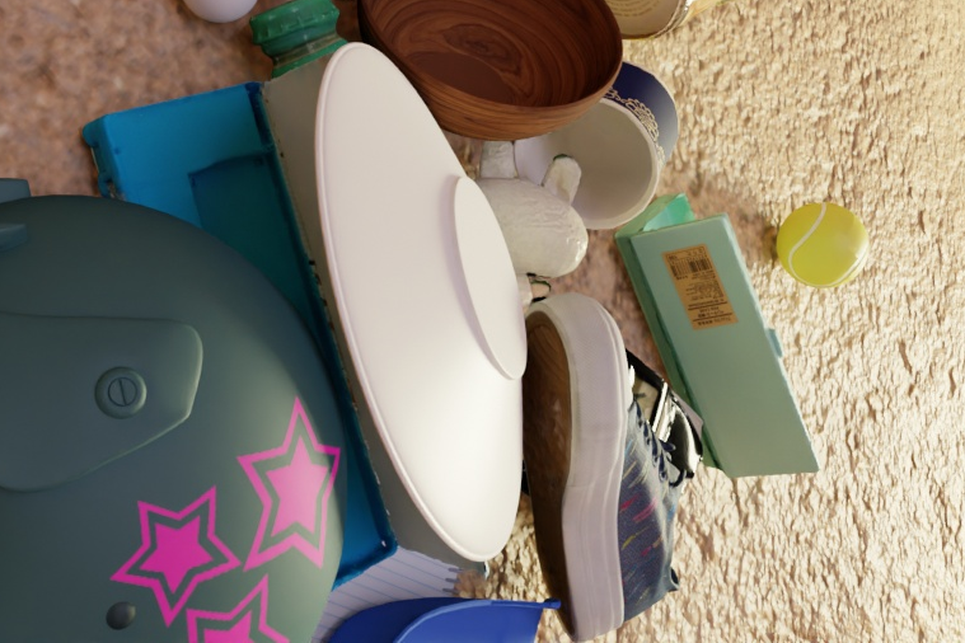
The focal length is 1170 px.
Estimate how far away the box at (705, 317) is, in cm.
77.4
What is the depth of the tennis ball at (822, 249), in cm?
88.0
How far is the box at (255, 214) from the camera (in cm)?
52.4
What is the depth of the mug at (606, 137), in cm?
71.6
